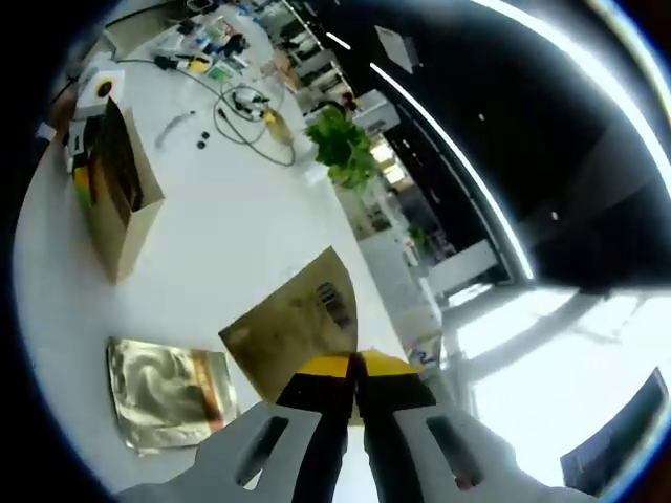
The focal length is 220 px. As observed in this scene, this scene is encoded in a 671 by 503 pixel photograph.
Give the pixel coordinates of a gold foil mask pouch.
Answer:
[299,320]

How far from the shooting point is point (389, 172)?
17.290 ft

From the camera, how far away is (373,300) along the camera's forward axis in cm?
93.6

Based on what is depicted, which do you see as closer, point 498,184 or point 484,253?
point 498,184

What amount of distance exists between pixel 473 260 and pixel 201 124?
6.001 meters

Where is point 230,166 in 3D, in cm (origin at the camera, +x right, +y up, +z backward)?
(-30.2, 21.3, -46.0)

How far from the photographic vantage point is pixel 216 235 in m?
0.350

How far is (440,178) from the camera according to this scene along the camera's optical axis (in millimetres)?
5084

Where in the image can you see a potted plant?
(341, 146)

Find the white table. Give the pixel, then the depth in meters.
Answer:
(231, 241), 0.378 meters

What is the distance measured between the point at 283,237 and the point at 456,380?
213.4 cm

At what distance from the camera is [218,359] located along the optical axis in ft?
0.750

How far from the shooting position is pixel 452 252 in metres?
5.385

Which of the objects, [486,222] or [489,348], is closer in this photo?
[489,348]

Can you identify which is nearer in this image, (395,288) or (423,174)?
(395,288)

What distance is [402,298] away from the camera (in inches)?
43.40

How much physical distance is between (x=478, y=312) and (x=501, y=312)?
2.673ft

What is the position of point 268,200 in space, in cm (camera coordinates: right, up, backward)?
(-22.8, 14.0, -56.6)

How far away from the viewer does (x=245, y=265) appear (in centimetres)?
38.9

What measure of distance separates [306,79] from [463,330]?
6.982 m
